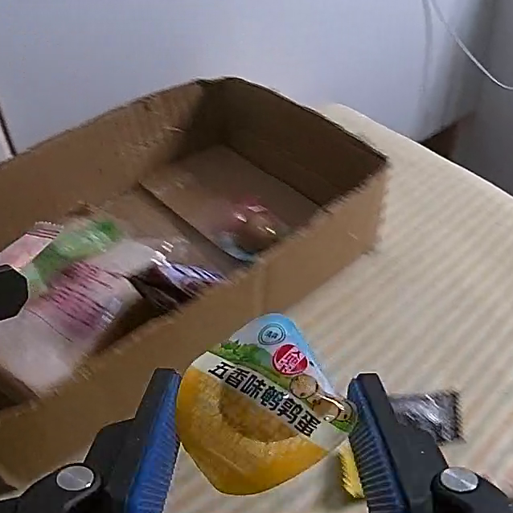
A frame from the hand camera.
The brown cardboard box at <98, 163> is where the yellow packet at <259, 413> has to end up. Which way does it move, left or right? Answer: Left.
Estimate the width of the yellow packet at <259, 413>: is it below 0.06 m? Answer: Yes.
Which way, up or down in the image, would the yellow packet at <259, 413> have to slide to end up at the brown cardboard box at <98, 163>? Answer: Up.
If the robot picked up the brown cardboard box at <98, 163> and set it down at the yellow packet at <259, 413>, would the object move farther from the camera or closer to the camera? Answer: Closer.
